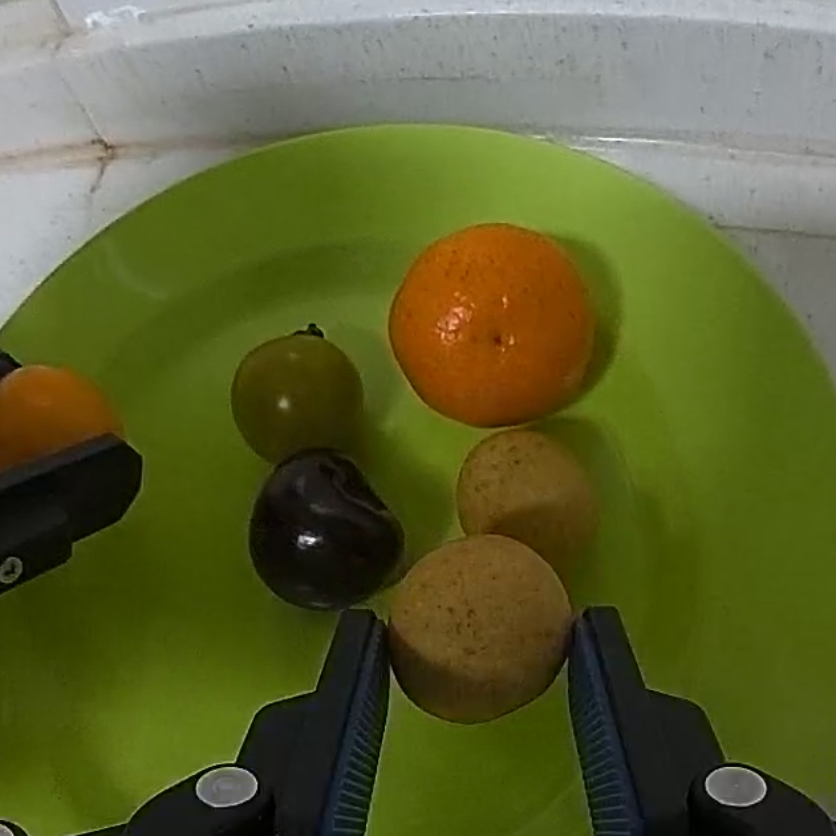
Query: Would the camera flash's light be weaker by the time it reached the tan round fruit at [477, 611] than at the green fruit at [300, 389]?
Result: no
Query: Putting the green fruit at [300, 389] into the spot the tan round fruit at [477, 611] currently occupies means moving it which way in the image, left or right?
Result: right
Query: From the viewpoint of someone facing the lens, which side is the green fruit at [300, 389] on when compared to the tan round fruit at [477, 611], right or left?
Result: right
